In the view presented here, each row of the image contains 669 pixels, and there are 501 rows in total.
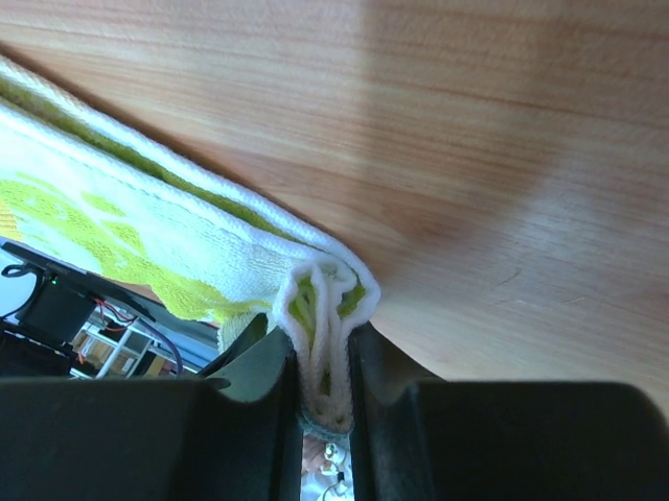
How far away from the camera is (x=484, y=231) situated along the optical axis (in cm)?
7.8

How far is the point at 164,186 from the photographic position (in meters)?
0.110

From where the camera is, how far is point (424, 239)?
90 millimetres

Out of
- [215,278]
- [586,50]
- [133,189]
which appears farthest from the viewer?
[215,278]

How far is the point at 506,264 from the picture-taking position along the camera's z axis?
0.085 m

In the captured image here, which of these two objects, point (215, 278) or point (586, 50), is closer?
point (586, 50)

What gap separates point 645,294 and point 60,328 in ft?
1.678

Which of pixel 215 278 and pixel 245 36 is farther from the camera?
pixel 215 278

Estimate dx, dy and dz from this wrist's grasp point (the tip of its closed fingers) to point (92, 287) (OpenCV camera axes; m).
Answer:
(-0.260, 0.022, 0.291)

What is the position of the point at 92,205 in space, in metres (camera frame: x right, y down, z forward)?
(-0.079, -0.015, 0.134)

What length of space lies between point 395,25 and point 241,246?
81 millimetres

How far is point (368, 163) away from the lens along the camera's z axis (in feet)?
0.246

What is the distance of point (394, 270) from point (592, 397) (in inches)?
3.08

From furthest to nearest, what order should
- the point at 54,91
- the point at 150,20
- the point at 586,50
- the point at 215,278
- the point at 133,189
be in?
the point at 215,278 → the point at 133,189 → the point at 54,91 → the point at 150,20 → the point at 586,50

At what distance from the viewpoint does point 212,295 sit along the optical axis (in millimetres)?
152

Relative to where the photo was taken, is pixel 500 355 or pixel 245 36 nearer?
pixel 245 36

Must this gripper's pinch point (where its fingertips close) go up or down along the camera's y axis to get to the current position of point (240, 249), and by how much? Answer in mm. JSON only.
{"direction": "up", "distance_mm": 20}

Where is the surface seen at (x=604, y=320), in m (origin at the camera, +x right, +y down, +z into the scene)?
(0.060, 0.016, 0.088)

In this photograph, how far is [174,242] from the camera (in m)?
0.132

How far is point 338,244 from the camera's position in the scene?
107 mm

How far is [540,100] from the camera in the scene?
0.050 meters

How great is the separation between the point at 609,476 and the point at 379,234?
0.232 feet

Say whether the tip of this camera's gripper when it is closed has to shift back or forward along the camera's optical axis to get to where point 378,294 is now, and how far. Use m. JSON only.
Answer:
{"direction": "back", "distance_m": 0.026}

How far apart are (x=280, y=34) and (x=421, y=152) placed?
0.028m

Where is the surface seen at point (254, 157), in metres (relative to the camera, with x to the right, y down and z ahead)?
(-0.017, -0.020, 0.089)

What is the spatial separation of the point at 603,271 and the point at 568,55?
0.046m

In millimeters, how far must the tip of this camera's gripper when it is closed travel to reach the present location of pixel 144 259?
72
